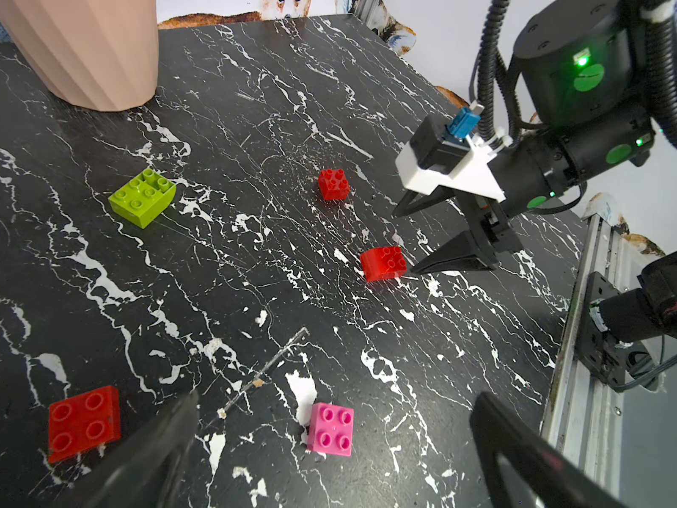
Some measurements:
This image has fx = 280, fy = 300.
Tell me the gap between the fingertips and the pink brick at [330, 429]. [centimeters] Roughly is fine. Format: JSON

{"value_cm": 16}

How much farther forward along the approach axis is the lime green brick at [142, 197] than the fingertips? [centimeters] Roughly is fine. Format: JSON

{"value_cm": 19}

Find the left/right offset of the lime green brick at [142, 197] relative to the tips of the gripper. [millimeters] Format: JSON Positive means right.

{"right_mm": -180}

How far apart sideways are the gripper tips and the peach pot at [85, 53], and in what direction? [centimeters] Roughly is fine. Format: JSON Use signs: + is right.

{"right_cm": -23}

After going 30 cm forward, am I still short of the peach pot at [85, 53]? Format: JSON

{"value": false}

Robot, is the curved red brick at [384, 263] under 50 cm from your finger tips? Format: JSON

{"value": true}

